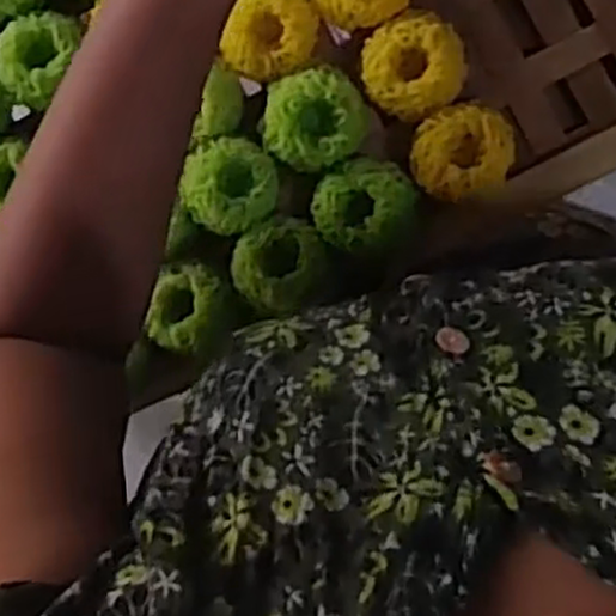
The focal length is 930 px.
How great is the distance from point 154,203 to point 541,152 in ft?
0.676

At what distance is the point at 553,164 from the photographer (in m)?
0.488

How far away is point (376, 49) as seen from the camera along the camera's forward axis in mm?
461

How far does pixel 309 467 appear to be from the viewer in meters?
0.314

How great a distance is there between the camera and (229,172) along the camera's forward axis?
0.470m

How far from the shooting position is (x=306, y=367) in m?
0.357

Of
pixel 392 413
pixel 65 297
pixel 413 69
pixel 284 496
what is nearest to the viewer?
pixel 284 496

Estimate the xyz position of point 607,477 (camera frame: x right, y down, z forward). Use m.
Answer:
(0.093, 0.053, 0.299)

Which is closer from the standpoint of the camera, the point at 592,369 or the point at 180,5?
the point at 592,369

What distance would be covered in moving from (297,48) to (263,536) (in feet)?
0.881

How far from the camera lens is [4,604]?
10.09 inches

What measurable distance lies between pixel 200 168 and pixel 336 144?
70 mm

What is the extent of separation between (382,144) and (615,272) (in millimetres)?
158

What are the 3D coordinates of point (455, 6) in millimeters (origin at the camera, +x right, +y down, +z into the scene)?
(77, -157, 481)

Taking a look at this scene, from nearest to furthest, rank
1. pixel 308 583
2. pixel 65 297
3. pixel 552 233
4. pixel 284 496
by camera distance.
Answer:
1. pixel 308 583
2. pixel 284 496
3. pixel 65 297
4. pixel 552 233

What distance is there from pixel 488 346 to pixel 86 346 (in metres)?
0.162

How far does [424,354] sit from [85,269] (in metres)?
0.142

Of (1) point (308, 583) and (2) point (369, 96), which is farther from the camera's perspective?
(2) point (369, 96)

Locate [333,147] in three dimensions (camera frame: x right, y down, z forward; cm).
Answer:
(1.3, -8.1, 46.7)

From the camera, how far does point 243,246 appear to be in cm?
47.8

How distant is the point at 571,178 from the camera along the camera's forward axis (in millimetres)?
492

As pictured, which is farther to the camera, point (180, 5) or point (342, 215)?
point (342, 215)

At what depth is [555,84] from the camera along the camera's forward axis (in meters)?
0.477
